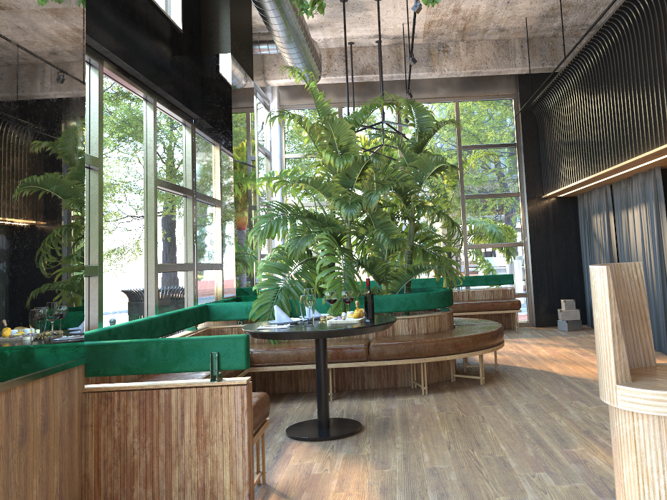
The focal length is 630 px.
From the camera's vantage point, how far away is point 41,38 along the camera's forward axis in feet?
9.40

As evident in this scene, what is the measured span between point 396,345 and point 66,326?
2997 mm

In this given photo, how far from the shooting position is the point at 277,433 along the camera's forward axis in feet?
15.2

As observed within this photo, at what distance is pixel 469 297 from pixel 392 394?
15.3 ft

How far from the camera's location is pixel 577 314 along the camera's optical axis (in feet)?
29.9

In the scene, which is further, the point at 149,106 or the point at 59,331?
the point at 149,106

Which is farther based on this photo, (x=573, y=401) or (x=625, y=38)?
(x=625, y=38)

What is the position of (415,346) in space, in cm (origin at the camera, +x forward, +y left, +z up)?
(547, -71, -82)

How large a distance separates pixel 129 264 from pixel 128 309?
327 mm

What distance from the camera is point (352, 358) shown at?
5.48 metres

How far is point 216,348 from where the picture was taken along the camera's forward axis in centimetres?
318

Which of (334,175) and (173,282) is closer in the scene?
(173,282)

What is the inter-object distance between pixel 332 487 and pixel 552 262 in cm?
730

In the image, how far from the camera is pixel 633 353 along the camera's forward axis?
2.40 metres

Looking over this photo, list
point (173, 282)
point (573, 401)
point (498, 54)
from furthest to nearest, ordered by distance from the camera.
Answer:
point (498, 54)
point (173, 282)
point (573, 401)

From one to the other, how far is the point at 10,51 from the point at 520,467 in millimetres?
3214

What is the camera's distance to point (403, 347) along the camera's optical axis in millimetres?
5461

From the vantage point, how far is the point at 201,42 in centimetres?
627

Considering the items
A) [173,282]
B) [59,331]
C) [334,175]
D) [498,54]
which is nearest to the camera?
[59,331]

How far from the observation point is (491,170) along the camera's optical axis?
10.2 metres

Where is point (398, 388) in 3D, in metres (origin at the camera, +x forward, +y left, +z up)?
(5.87, -0.60, -1.25)

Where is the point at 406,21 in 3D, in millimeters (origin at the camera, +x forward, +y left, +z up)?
(8517, -998, 3166)

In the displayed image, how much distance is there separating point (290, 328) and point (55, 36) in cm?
226
